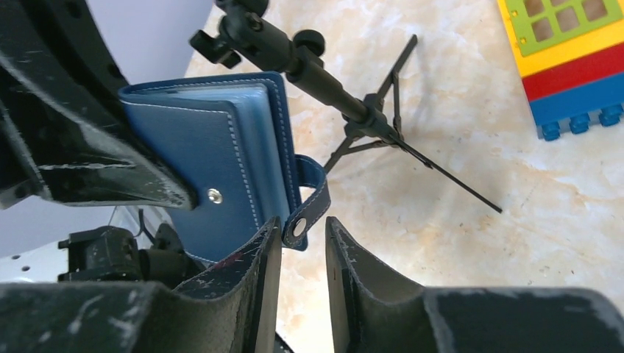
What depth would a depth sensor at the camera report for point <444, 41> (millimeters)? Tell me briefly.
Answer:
The camera is 302 millimeters from point <444, 41>.
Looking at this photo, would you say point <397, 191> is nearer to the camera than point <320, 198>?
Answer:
nope
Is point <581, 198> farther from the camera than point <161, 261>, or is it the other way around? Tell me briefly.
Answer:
Point <161, 261> is deeper.
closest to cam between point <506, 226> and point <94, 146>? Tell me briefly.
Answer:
Pretty sure it's point <94, 146>.
